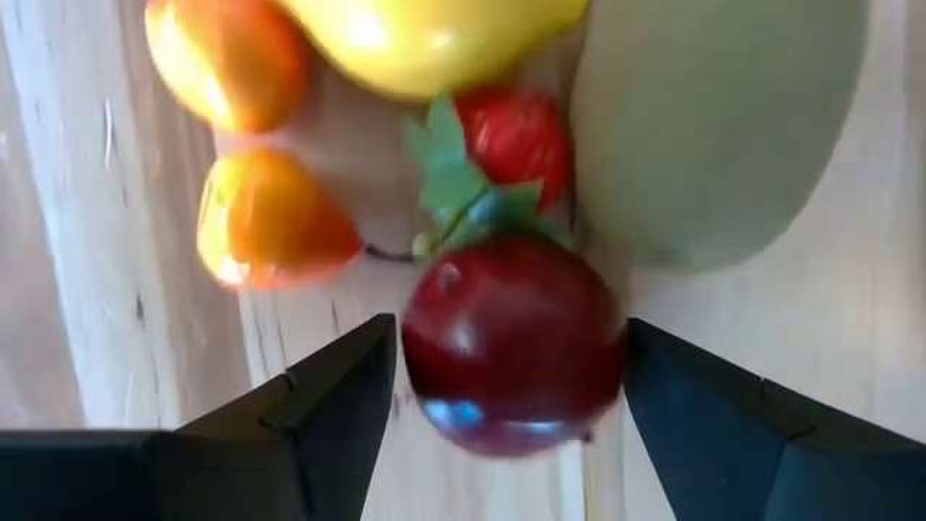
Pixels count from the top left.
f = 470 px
Input: Printing this photo line by line beginning at the top, would the yellow fruit @ (434, 35) start printing later than the strawberry @ (514, 138)?
Output: No
Input: With scissors working up from the picture's bottom, which of the strawberry @ (514, 138) or the yellow fruit @ (434, 35) do they reach first?
Output: The strawberry
